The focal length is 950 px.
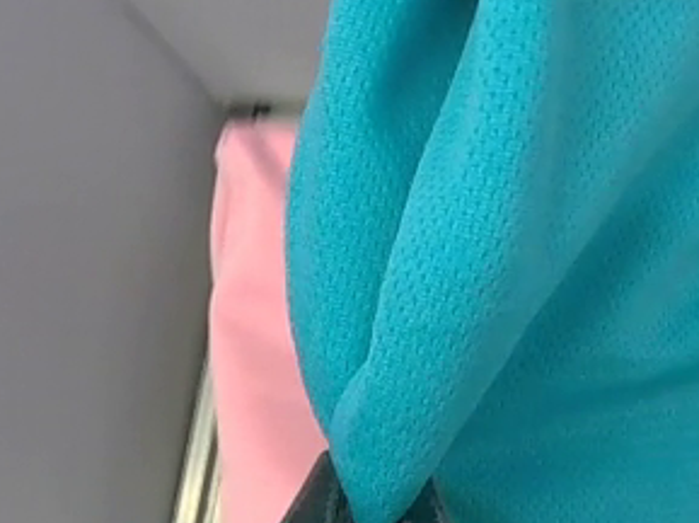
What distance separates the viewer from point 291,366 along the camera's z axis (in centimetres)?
29.4

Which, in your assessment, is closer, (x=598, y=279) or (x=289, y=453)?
(x=598, y=279)

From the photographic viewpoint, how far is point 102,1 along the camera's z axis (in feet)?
1.35

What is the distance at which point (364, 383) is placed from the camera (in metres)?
0.10

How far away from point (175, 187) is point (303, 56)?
3.42 inches

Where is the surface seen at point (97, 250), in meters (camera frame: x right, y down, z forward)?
(-0.106, -0.004, 0.413)

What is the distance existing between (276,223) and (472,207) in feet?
0.71

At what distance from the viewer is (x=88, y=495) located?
1.335 ft

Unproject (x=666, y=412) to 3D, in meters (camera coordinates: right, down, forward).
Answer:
(0.055, 0.026, 0.158)

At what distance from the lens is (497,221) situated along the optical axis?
3.75 inches

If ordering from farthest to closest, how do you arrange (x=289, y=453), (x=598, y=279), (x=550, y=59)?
(x=289, y=453) → (x=598, y=279) → (x=550, y=59)

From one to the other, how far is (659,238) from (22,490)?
302 mm

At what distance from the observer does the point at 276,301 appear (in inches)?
11.90

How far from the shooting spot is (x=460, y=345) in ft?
0.32

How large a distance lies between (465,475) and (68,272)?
28.7 centimetres

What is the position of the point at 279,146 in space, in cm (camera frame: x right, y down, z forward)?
(-2.2, -3.7, 31.7)

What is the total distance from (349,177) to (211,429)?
1.116ft

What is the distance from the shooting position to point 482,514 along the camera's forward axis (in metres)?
0.14

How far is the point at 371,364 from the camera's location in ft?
0.34

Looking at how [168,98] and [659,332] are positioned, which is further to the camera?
[168,98]

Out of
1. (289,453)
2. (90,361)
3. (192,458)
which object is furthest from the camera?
(192,458)

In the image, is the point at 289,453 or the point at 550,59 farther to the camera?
the point at 289,453

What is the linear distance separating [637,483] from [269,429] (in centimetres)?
15.1
